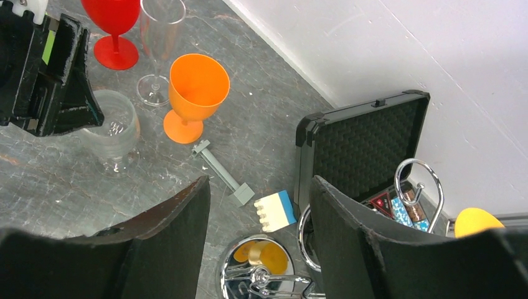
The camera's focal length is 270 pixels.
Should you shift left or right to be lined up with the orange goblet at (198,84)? Left
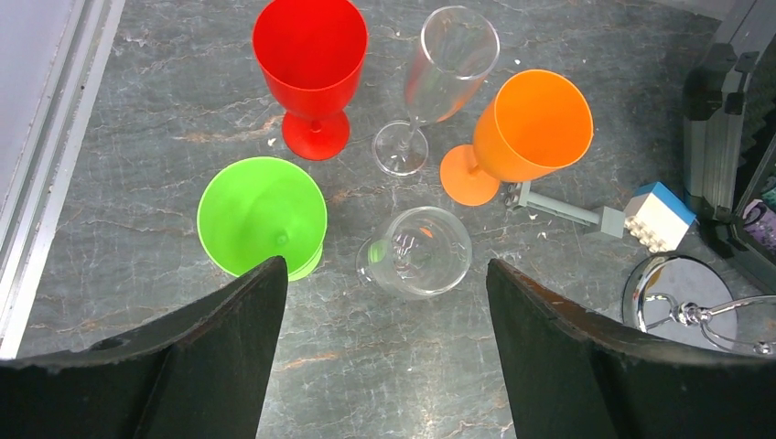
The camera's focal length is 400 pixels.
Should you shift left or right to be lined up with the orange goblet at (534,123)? Right
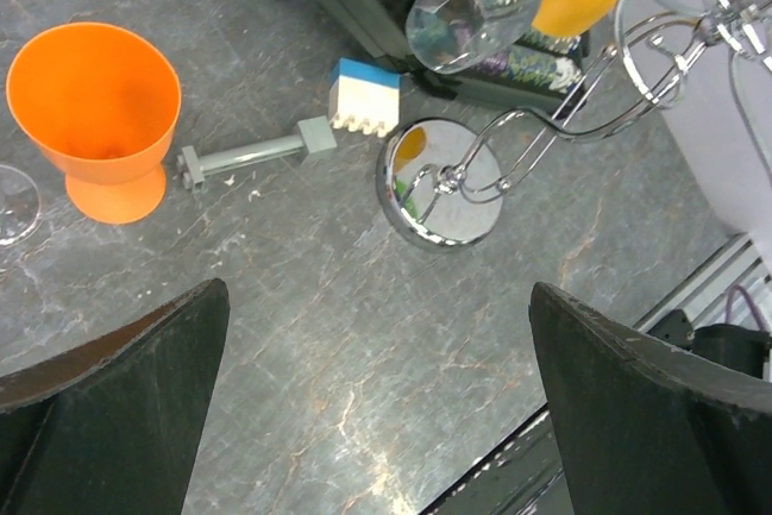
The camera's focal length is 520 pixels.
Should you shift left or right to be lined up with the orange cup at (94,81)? Left
